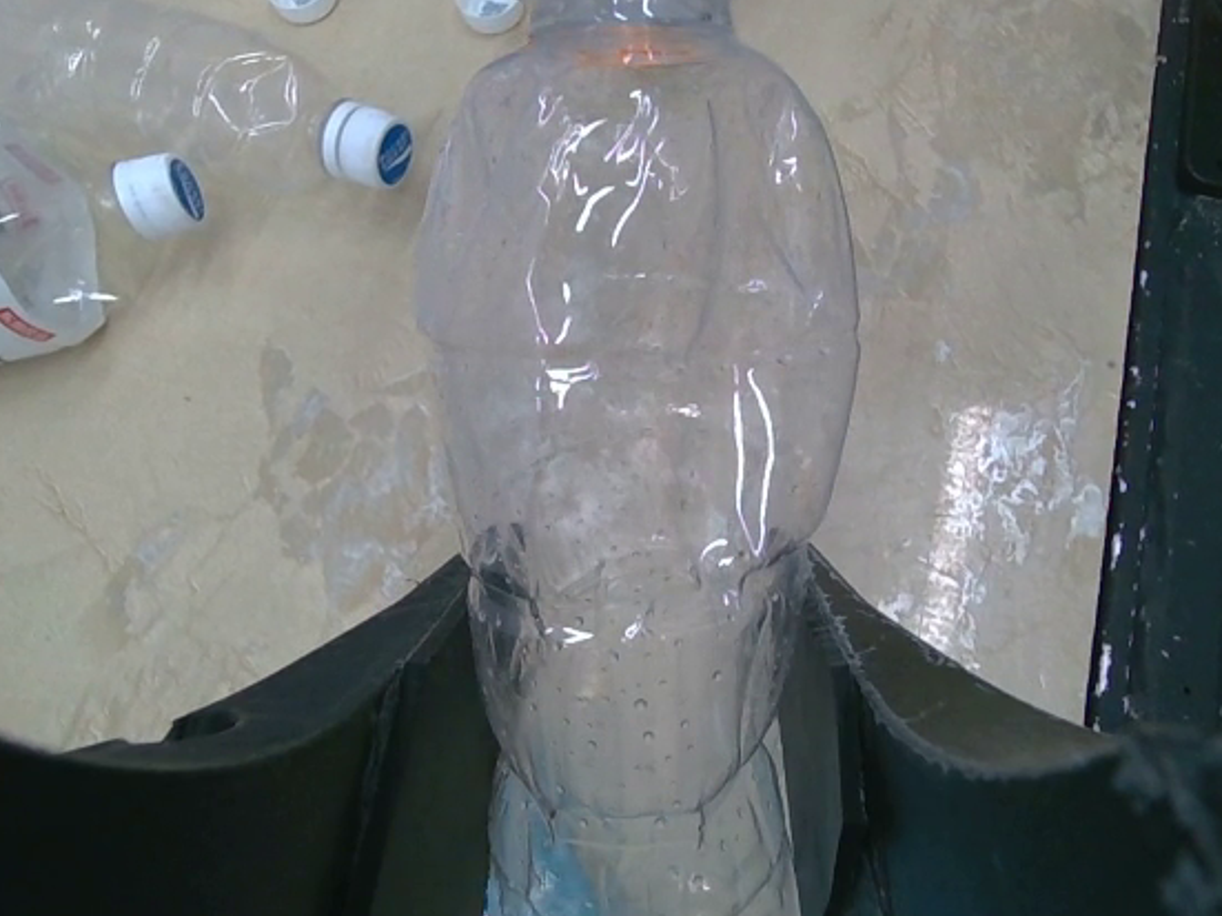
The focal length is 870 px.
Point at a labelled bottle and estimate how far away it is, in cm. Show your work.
Location: (89, 65)
Edge pixels: (165, 148), (202, 18)
Apparent size = sqrt((202 - 165)^2 + (148 - 18)^2) = 135 px
Actual size: about 5.4 cm
Depth = focal length * actual size / apparent size = 870 * 5.4 / 135 = 34.8 cm
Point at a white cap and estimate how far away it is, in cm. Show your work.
Location: (364, 149)
Edge pixels: (356, 183), (378, 109)
Apparent size = sqrt((378 - 356)^2 + (183 - 109)^2) = 77 px
Actual size: about 3.0 cm
Depth = focal length * actual size / apparent size = 870 * 3.0 / 77 = 33.9 cm
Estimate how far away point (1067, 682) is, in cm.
29.9
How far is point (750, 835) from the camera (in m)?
0.098
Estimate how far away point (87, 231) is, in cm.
34.5
